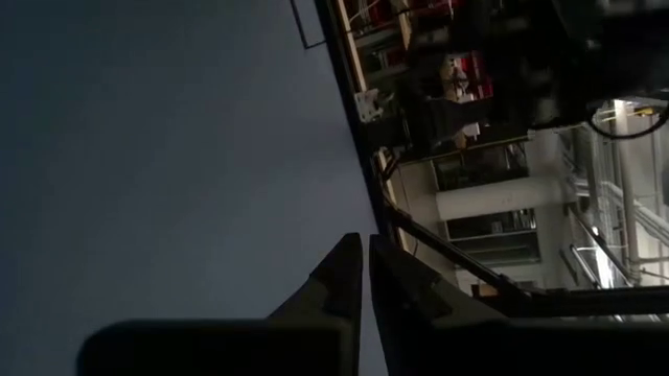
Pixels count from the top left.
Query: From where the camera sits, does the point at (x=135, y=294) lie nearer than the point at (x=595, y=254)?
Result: Yes.
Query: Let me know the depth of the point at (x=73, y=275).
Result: 16.8 cm.
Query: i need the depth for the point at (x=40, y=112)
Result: 16.7 cm.
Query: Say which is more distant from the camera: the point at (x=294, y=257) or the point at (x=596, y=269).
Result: The point at (x=596, y=269).
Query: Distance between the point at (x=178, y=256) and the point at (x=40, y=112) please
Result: 11.0 cm.
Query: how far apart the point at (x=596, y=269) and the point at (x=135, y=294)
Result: 546.0 cm.
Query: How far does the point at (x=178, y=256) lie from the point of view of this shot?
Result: 22.6 cm.
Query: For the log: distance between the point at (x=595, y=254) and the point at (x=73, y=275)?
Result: 541.2 cm.
